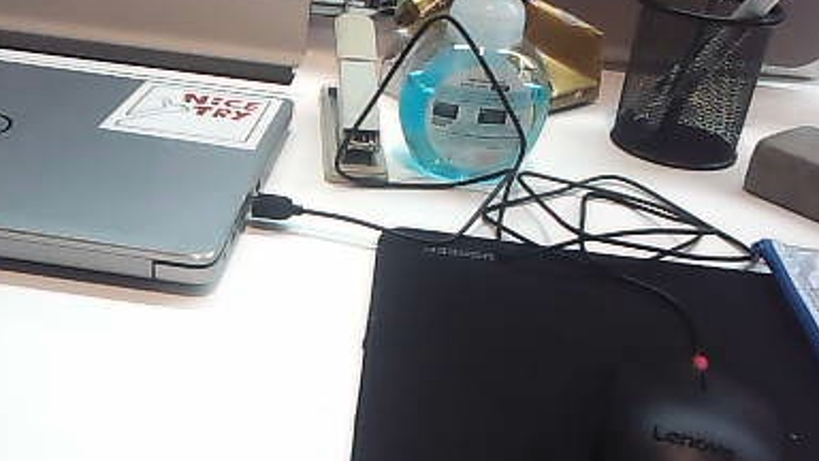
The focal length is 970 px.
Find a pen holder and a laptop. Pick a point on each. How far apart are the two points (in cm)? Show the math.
Pen holder: pixel (696, 54), depth: about 62.3 cm
Laptop: pixel (28, 165), depth: about 50.1 cm
Gap in the image plane: about 39.9 cm
Depth gap = 62.3 - 50.1 = 12.2 cm
Straight-line distance = sqrt(gap in the image plane^2 + depth gap^2) = sqrt(39.9^2 + 12.2^2) = 41.7 cm
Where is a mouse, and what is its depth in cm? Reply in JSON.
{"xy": [692, 438], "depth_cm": 33.3}
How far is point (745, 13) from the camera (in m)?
0.615
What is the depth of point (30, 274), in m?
0.448
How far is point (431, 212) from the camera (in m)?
0.550
